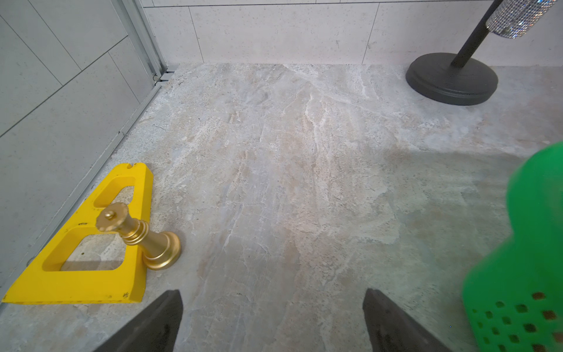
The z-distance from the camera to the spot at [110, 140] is thirty centimetres.
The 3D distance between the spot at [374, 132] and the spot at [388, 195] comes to nine centimetres.
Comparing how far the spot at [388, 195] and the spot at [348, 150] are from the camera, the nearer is the spot at [388, 195].
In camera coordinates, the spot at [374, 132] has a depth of twenty-four centimetres.
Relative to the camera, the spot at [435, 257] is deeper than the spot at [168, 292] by seven centimetres.
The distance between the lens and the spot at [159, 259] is fifteen centimetres.
